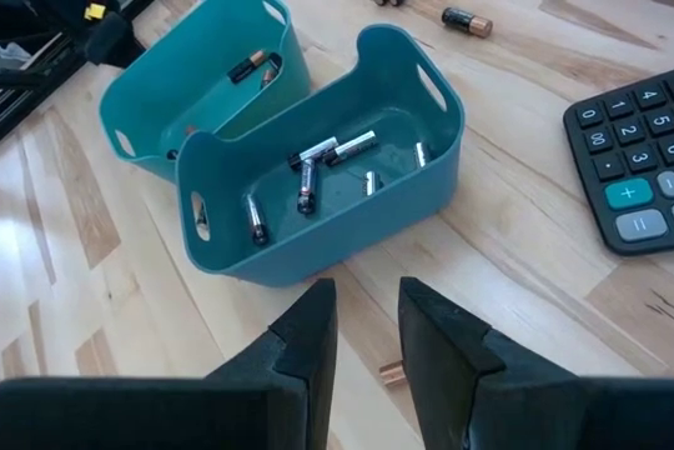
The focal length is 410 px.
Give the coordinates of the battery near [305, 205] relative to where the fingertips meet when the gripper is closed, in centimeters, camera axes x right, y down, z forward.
(-2.7, -3.9, 23.1)
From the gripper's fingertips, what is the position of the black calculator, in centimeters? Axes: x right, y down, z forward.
(19.0, -8.2, 14.4)
